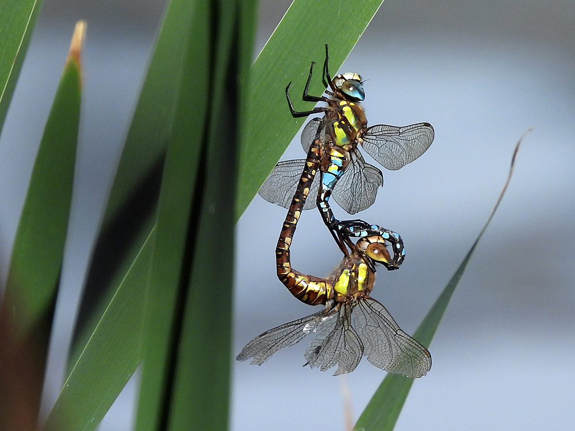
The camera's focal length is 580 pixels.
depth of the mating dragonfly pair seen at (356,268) about 14 cm
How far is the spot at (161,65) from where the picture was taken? about 11 cm
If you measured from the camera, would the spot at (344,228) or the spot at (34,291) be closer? the spot at (34,291)
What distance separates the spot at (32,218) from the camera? about 11 cm
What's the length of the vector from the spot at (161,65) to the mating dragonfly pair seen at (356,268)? about 7 cm
